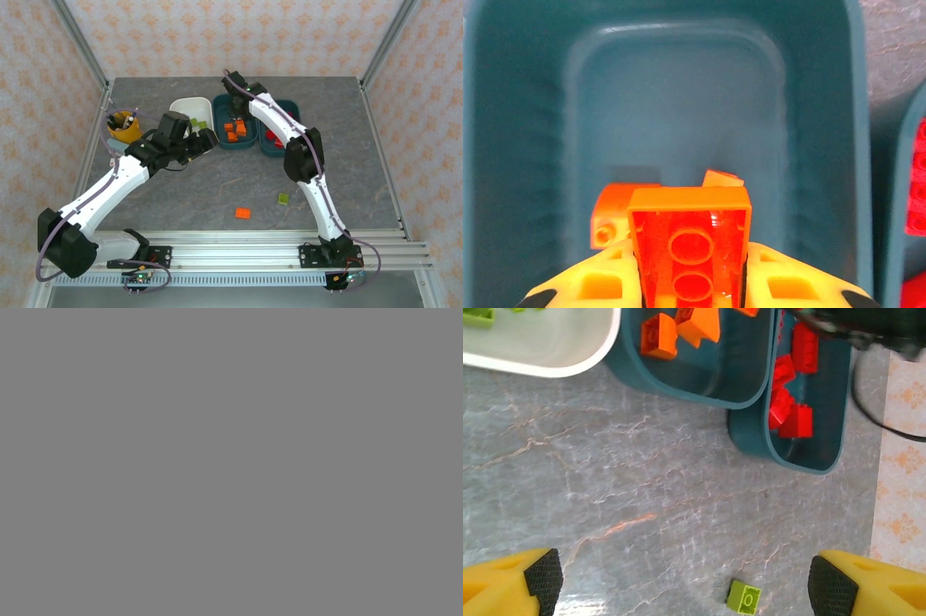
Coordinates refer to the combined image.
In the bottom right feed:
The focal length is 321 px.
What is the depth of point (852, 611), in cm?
7.2
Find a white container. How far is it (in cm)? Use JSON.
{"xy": [522, 357], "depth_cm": 23.7}
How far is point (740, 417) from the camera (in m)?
0.34
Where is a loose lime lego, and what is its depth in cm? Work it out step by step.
Pixel: (742, 597)
Endpoints: (738, 613), (746, 584)
Size in the image = √((746 - 738)² + (613 - 584)²) = 30 px
True size ≈ 3.3 cm
Depth = focal length × true size / size in the image = 321 × 3.3 / 30 = 35.3 cm
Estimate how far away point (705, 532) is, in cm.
36.0
